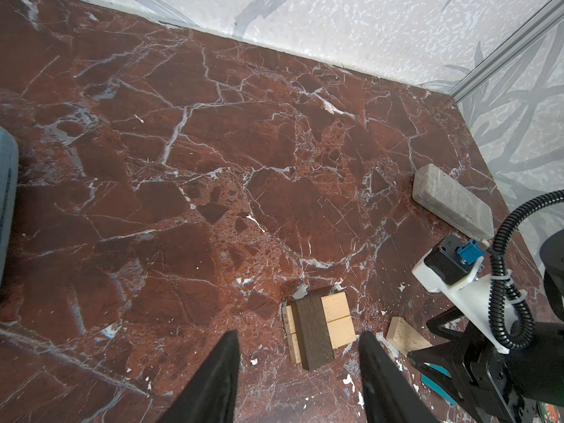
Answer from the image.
The distance from the camera to the point at (80, 39) is 29.1 cm.
Of the point at (466, 181) and the point at (416, 385), the camera is farther from the point at (466, 181).
From the point at (539, 222) to the point at (243, 231) it is 67.6 cm.
How much farther the point at (275, 42) is than the point at (73, 79) from the camera: 15.9 cm.
The scene depth at the point at (539, 222) is 49.8 cm.
The photo places the point at (243, 231) at a depth of 27.5 cm.
Straight-line distance, the point at (416, 385) to the point at (80, 39): 55.0 cm.
